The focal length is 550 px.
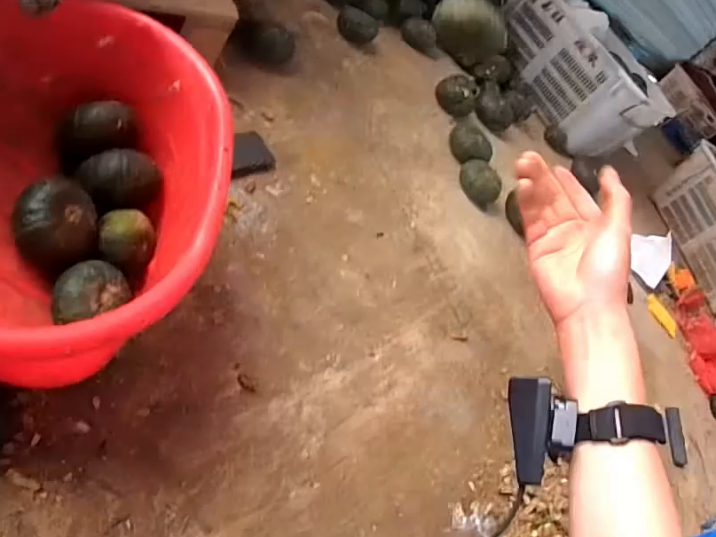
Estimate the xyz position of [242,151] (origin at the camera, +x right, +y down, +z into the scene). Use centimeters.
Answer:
(-18.3, -19.2, 85.8)

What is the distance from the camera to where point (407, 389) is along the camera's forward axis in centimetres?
80.2

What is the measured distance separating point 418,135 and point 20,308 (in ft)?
2.962

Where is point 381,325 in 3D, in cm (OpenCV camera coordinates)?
(3.6, 8.8, 83.6)

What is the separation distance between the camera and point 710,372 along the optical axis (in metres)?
1.464

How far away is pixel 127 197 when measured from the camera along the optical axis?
23.49 inches

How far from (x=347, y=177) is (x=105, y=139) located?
48.1 cm

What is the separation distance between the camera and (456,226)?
1083mm

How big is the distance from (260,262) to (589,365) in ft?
1.749

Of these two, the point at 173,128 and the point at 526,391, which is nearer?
the point at 526,391

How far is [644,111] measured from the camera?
5.047ft

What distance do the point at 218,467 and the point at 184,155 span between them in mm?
366

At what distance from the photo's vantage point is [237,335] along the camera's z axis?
0.696 m

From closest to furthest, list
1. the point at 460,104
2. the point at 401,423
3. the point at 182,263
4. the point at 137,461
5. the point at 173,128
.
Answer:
the point at 182,263
the point at 137,461
the point at 173,128
the point at 401,423
the point at 460,104

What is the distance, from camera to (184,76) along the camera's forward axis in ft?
1.958

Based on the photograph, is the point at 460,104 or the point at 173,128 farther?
the point at 460,104

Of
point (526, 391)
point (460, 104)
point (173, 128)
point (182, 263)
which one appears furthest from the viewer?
point (460, 104)

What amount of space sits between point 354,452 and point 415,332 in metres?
0.241

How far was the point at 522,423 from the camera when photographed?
33.1 cm

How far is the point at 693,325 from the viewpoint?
1.560 m

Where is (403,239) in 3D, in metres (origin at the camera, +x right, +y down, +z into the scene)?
(0.081, -0.051, 0.973)

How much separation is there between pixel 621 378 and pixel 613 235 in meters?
0.103
